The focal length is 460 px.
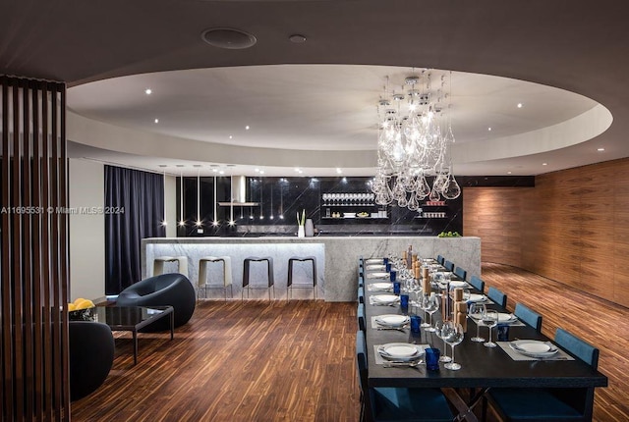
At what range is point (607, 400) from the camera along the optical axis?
375cm

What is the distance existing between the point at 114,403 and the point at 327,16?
3.48 meters

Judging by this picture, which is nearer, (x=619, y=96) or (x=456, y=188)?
(x=619, y=96)

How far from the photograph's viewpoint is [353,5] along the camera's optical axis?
199 cm

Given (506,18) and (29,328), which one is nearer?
(506,18)

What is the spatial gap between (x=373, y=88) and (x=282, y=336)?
320 cm

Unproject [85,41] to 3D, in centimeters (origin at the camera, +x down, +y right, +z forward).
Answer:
(-88, -119, 237)

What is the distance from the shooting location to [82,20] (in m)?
2.12

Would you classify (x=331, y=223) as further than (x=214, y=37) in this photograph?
Yes

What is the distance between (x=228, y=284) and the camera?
8.03 meters

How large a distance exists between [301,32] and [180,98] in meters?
3.14

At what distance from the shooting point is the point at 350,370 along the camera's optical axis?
4.45 meters

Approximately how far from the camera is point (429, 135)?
527 cm

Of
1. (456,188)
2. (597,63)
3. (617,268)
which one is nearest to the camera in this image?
(597,63)

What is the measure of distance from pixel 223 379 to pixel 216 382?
86mm

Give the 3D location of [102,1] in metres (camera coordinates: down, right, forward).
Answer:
(-0.90, -0.90, 1.95)

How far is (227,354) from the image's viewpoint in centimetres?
504

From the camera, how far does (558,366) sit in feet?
8.22

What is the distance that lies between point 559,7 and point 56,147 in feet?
10.0

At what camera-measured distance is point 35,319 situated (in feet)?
9.72

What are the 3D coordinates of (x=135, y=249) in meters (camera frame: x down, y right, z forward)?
(0.79, -3.66, 9.30)

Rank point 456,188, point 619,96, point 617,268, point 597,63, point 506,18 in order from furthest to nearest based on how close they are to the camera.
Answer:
1. point 617,268
2. point 456,188
3. point 619,96
4. point 597,63
5. point 506,18

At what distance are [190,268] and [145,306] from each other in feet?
8.45
